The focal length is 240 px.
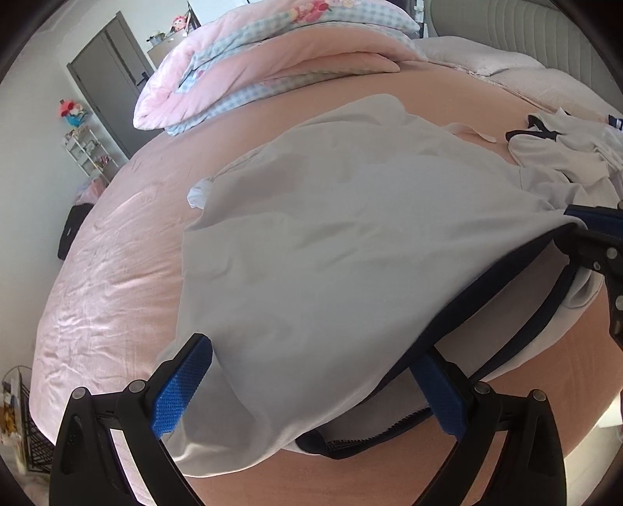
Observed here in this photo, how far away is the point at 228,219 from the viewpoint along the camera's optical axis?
198mm

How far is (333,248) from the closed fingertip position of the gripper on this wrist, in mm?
51

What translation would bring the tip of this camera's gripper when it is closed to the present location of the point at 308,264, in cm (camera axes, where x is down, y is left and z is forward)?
(-3.4, 0.0, 1.6)

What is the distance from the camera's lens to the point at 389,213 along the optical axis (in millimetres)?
156

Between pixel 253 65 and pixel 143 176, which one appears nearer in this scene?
pixel 253 65

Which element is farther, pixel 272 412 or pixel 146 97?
pixel 146 97

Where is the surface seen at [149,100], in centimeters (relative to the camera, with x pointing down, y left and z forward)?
(-50.5, 49.5, 48.4)

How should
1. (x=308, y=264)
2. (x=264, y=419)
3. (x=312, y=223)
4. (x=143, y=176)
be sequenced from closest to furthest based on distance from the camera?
(x=264, y=419) → (x=308, y=264) → (x=312, y=223) → (x=143, y=176)

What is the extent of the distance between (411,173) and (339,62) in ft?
1.87

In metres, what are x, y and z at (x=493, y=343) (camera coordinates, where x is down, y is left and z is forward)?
(0.046, -0.104, 0.100)

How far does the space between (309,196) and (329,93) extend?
0.44 metres

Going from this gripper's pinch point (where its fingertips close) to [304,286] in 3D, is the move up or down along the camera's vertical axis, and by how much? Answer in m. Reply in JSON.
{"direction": "up", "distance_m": 0.021}

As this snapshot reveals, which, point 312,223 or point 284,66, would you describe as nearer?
point 312,223

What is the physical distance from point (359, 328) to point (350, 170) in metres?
0.15

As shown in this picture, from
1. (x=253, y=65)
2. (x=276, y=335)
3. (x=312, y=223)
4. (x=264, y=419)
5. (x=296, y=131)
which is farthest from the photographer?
(x=253, y=65)

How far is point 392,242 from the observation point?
0.454ft

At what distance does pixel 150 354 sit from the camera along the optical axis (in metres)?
0.18

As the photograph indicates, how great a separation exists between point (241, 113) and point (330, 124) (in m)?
0.47

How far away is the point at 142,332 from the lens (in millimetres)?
202

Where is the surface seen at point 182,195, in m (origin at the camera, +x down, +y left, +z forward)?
(-0.115, 0.218, 0.356)

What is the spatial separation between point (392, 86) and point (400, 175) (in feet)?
1.34

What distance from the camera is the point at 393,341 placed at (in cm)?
9.8

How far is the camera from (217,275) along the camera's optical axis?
15.9 centimetres

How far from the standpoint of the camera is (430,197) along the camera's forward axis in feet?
0.51

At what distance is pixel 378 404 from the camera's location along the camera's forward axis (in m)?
0.11

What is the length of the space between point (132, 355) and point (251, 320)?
0.586 ft

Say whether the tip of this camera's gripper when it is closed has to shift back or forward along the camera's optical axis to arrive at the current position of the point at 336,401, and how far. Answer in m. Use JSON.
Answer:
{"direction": "back", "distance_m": 0.040}
